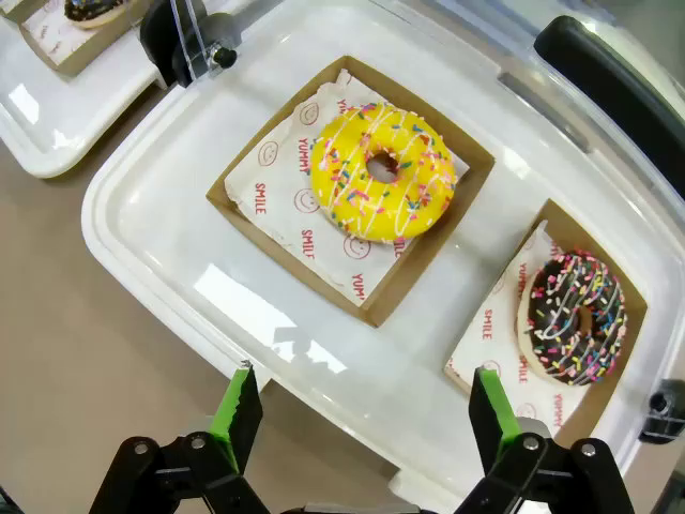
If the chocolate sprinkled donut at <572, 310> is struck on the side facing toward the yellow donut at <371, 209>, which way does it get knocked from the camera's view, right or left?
right
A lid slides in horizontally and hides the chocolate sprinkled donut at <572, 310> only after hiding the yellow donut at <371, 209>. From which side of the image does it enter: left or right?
left
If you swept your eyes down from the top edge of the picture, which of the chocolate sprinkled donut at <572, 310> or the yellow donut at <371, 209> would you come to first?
the yellow donut
